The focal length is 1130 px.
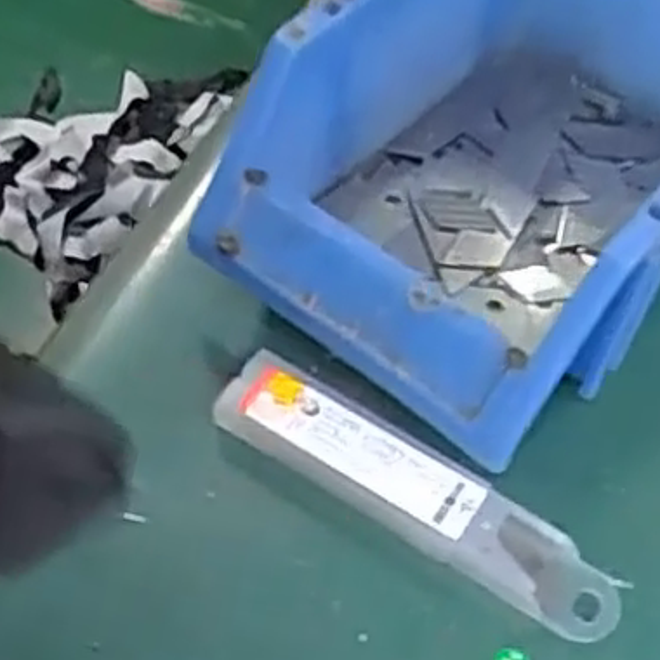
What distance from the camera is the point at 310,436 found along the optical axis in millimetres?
325

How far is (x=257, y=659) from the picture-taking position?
0.968 feet

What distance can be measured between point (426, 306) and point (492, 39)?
0.140 meters

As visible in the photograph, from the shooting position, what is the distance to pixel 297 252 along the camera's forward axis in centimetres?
33.1

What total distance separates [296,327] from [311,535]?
0.065m

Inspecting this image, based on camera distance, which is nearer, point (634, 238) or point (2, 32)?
point (634, 238)

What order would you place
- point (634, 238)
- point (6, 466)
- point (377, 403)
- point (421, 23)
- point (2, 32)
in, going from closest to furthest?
point (6, 466), point (634, 238), point (377, 403), point (421, 23), point (2, 32)

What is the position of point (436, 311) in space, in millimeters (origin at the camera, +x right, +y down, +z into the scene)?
(30, -5, 312)

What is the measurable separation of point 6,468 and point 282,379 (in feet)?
0.457

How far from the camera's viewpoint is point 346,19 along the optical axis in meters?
0.335

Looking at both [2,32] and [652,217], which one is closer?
[652,217]

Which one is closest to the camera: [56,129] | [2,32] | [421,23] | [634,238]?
[634,238]

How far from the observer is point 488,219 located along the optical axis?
381mm

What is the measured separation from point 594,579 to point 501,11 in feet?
0.668

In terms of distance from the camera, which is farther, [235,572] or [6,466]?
[235,572]

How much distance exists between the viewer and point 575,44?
16.39 inches

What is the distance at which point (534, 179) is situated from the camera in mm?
396

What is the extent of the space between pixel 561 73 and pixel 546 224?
74 mm

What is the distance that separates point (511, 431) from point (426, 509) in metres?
0.032

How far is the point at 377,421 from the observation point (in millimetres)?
327

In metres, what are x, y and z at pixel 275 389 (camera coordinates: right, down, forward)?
(-0.016, 0.018, 0.330)

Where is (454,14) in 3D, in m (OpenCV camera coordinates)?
(0.042, -0.106, 0.391)

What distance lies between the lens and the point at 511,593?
0.304 meters
